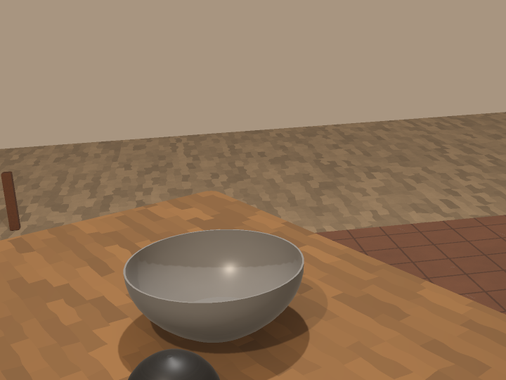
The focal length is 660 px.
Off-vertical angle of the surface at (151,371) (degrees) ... 65
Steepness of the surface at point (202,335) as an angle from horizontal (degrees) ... 48
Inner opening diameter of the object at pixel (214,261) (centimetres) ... 15.6
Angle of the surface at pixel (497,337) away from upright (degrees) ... 90
